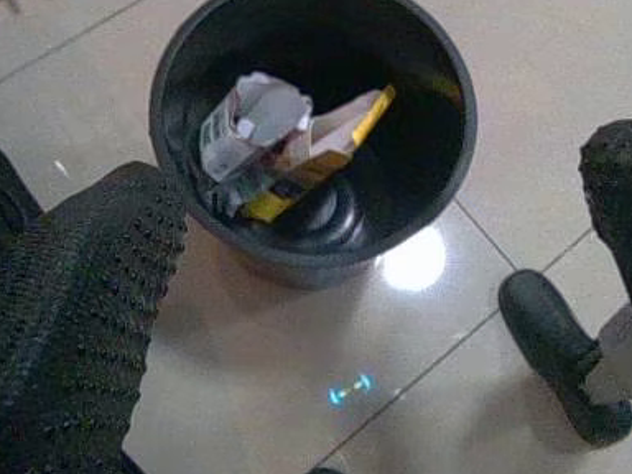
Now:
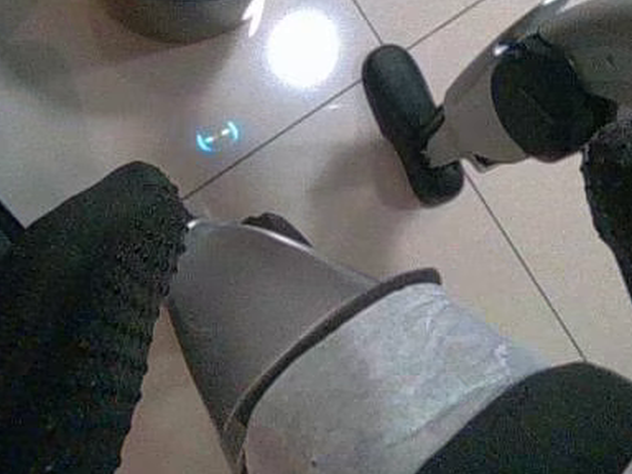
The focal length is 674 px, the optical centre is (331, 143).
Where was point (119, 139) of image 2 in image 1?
[256, 393]
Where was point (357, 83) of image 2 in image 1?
[496, 313]
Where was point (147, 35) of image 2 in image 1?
[280, 284]
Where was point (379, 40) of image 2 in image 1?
[512, 265]
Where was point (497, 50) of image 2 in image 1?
out of view
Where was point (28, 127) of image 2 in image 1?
[170, 390]
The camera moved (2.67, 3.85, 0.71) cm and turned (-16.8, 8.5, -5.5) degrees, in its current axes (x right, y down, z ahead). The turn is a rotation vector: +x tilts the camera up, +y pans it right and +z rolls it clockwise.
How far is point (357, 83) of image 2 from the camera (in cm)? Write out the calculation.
In image 1: (496, 313)
Lens distortion: small
Corrected for the turn = (496, 313) rotated by (16.8, -8.5, 5.5) degrees = (382, 120)
Parallax in y = 120 − 83 = 37 px
Pixels from centre = 120 − 143 = -23 px
Depth = (focal length × move down − pixels from centre × move ahead) ÷ parallax = (674 × 3.85 − (-23) × 0.71) ÷ 37 = (2594.9 − (-16.33)) ÷ 37 = 2611.23 ÷ 37 = 70.6 cm
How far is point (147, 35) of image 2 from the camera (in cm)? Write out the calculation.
In image 1: (280, 284)
Lens distortion: small
Corrected for the turn = (280, 284) rotated by (16.8, -8.5, 5.5) degrees = (175, 75)
Parallax in y = 75 − 35 = 40 px
Pixels from centre = 75 − 143 = -68 px
Depth = (focal length × move down − pixels from centre × move ahead) ÷ parallax = (674 × 3.85 − (-68) × 0.71) ÷ 40 = (2594.9 − (-48.28)) ÷ 40 = 2643.18 ÷ 40 = 66.1 cm
